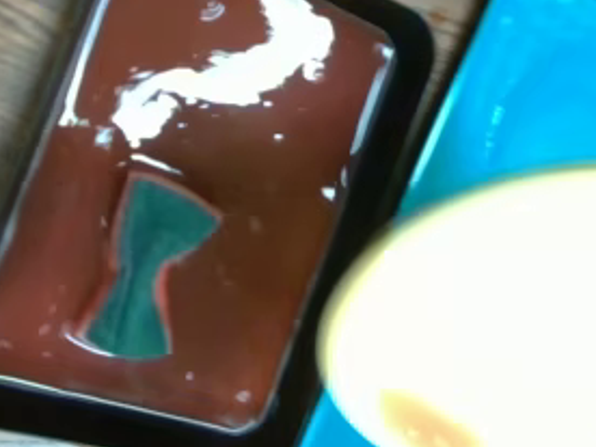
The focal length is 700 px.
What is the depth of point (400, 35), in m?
0.409
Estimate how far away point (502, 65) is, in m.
0.454
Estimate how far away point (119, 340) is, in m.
0.377
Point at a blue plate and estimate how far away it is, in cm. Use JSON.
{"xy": [590, 83], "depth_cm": 48.1}
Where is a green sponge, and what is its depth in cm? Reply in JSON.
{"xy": [165, 221], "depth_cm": 38.1}
